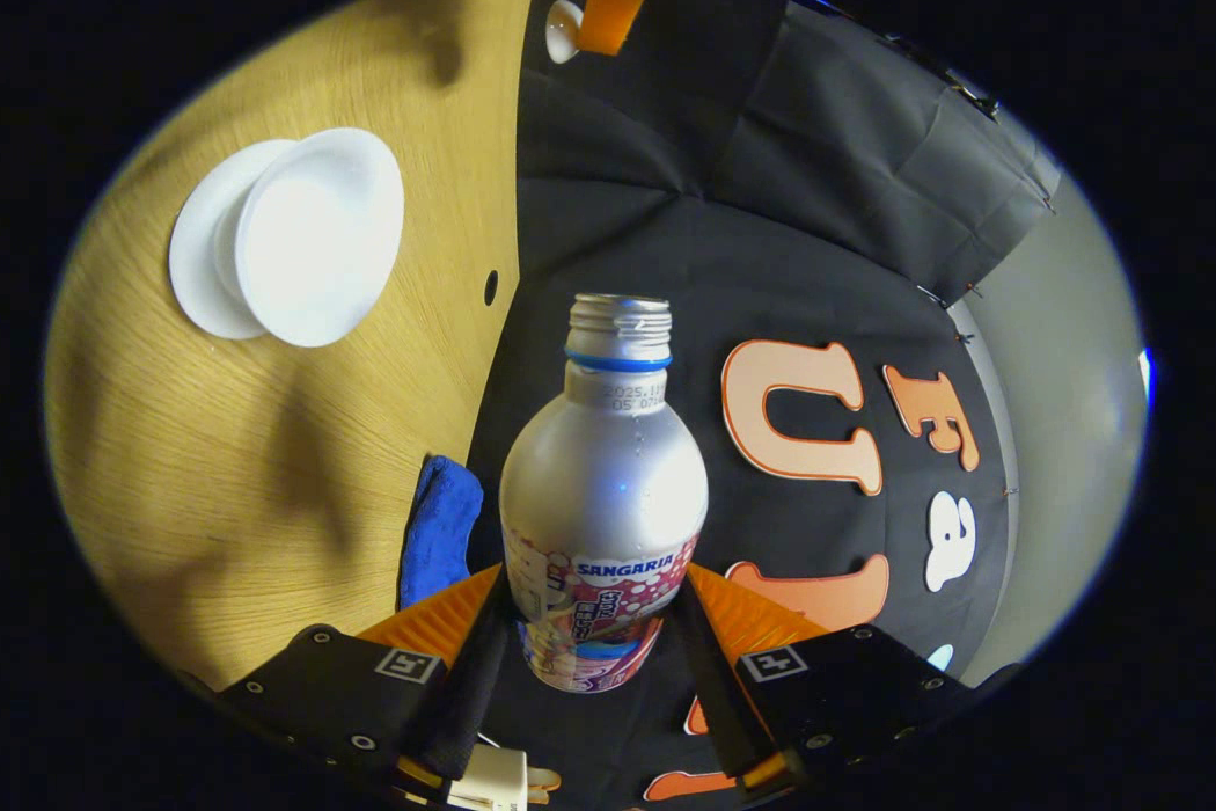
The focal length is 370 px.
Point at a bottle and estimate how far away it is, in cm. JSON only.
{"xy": [602, 490], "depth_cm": 8.2}
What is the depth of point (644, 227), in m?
0.67
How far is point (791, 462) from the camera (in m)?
0.50
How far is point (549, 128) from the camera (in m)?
0.48
